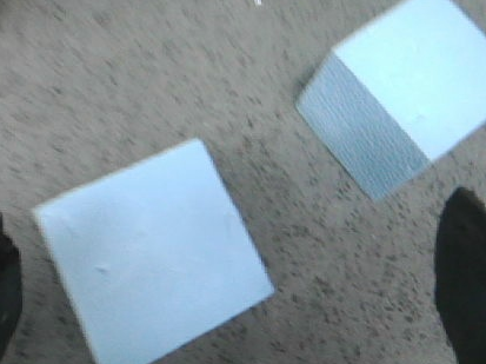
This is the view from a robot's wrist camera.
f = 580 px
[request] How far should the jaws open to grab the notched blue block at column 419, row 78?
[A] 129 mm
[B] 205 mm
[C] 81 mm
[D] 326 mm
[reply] C
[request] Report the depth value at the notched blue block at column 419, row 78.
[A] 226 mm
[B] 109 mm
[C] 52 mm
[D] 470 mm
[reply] A
